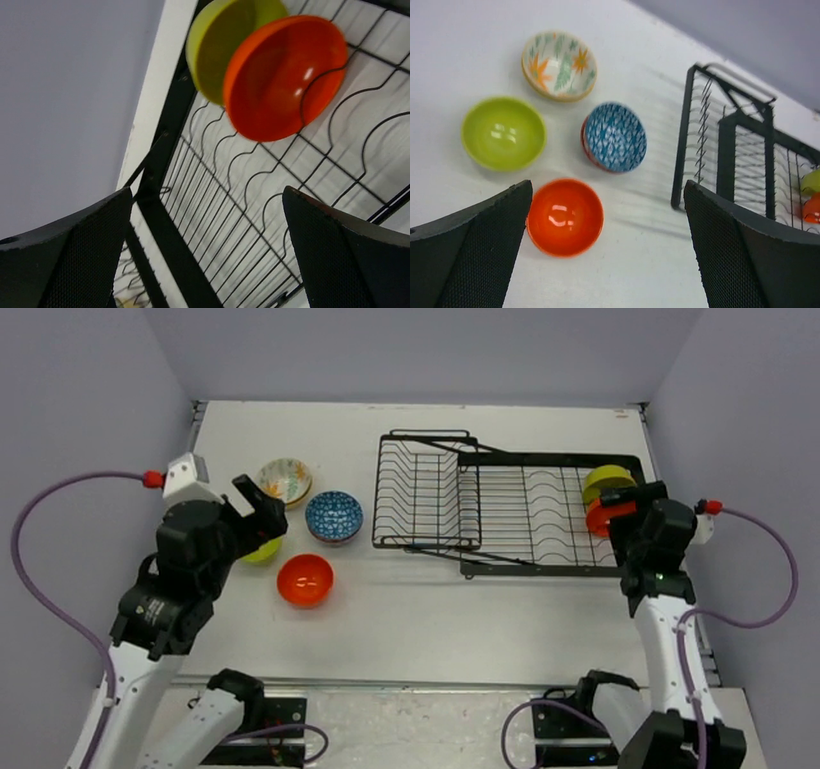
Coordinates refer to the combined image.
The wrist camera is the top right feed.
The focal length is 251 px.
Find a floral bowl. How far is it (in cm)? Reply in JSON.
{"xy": [559, 65], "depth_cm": 44.8}
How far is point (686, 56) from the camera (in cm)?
62.6
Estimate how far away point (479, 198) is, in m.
0.365
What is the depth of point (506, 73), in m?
0.426
